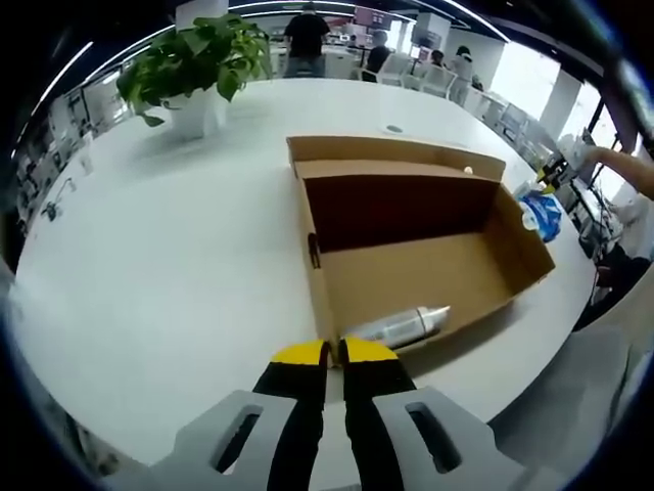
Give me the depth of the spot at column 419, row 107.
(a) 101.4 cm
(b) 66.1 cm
b
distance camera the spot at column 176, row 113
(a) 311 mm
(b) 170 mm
a
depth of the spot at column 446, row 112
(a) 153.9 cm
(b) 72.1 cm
b
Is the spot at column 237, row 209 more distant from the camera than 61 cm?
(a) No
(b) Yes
a
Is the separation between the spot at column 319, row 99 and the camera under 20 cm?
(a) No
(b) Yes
a
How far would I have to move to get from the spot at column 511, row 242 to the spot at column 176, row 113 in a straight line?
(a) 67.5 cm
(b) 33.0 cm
a
